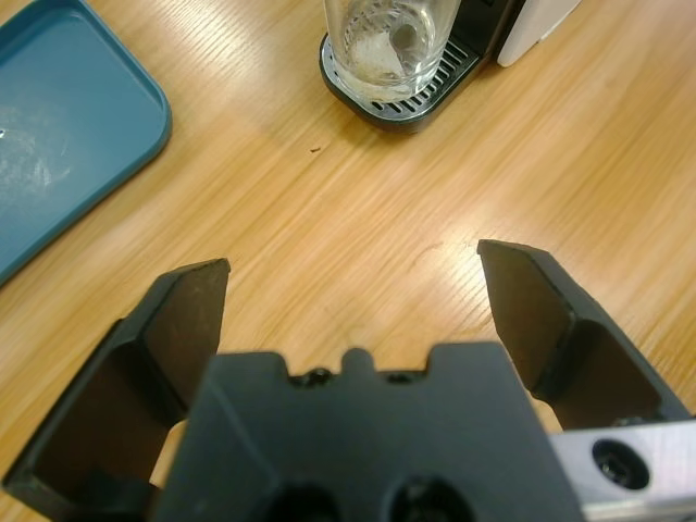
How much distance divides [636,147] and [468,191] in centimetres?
12.1

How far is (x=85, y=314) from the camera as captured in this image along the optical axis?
0.669 ft

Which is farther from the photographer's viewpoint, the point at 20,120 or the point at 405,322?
the point at 20,120

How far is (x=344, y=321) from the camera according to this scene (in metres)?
0.20

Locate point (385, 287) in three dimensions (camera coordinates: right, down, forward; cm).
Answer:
(1.9, 0.4, 20.5)

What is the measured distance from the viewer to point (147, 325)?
0.242 feet

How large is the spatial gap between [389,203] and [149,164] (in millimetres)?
164

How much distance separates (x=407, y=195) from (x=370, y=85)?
0.221 feet

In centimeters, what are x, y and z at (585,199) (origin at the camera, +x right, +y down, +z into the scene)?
(15.1, -5.4, 21.0)

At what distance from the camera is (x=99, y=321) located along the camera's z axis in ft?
0.67

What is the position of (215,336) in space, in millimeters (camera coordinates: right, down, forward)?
(-45, 18, 104)

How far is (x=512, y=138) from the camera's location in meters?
0.22

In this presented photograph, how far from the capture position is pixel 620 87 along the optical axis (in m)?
0.22

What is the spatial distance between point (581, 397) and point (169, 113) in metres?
0.27

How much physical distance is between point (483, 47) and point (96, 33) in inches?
10.82

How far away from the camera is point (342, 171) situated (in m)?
0.22

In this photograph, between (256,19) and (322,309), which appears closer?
(322,309)

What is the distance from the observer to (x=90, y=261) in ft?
0.69

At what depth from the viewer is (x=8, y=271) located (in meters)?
0.20

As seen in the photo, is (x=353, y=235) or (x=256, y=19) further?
(x=256, y=19)
